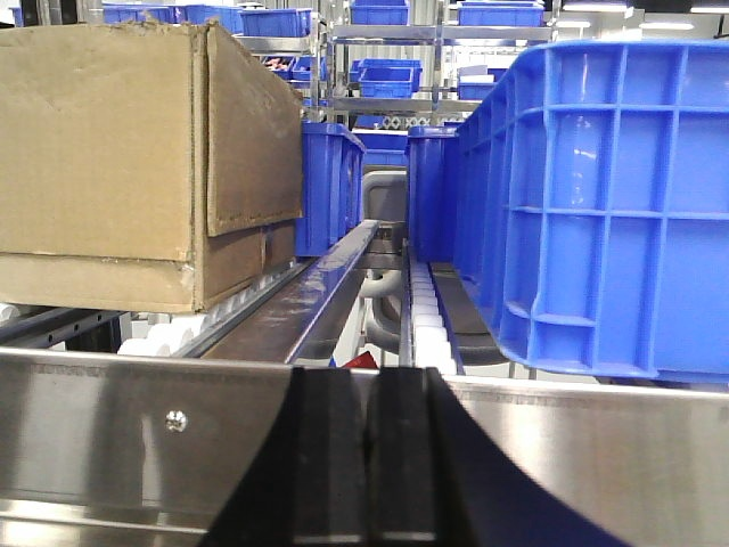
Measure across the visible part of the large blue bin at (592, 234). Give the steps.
Real size ≈ 16.3 cm
Edges: (592, 42), (592, 374)
Apparent size = 374 − 42 = 332 px
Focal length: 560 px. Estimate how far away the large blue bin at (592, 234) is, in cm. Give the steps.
Distance from the camera = focal length × real size ÷ apparent size = 560 × 16.3 ÷ 332 = 27.5 cm
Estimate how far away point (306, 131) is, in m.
0.698
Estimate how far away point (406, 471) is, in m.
0.082
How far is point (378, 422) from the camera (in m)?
0.091
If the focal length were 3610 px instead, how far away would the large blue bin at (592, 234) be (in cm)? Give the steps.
Distance from the camera = focal length × real size ÷ apparent size = 3610 × 16.3 ÷ 332 = 177.2 cm
